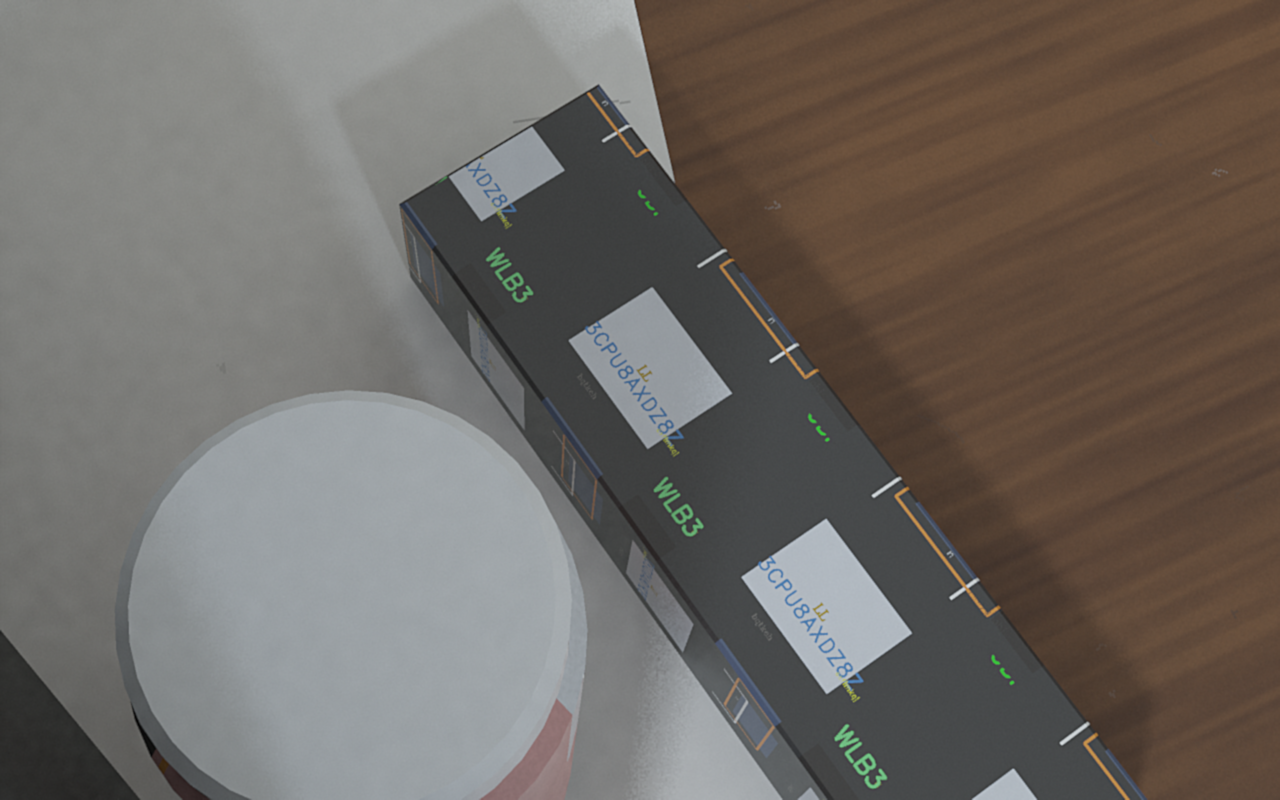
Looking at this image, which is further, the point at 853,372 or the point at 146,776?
the point at 853,372

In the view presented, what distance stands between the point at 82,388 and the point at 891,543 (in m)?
0.159

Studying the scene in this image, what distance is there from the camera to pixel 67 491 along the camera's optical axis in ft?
1.191

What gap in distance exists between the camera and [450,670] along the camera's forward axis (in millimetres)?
230

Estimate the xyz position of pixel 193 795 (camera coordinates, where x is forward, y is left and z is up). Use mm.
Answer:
(242, 56, -50)

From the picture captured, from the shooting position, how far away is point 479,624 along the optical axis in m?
0.232

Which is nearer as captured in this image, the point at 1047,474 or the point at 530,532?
the point at 530,532

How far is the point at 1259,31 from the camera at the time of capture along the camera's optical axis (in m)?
0.412

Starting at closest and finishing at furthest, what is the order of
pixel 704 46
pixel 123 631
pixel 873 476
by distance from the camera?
pixel 123 631 < pixel 873 476 < pixel 704 46

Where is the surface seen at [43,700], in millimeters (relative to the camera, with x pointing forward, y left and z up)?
(321, 100, -50)

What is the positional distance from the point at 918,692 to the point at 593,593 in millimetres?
70

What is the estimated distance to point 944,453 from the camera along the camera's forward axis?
1.237 ft

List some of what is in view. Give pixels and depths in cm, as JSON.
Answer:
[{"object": "jar", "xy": [352, 612], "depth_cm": 23.2}]

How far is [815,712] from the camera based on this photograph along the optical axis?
320mm

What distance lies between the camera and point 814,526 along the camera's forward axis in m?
0.331

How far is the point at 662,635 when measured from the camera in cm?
36.0

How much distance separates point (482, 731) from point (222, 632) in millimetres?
34

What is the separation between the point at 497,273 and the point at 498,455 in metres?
0.108
